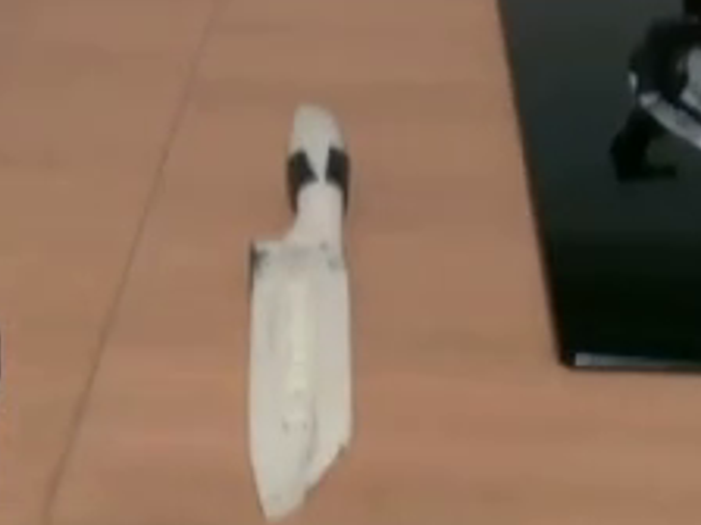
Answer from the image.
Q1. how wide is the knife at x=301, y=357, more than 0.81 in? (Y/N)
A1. Y

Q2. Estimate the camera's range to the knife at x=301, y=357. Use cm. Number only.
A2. 39.1

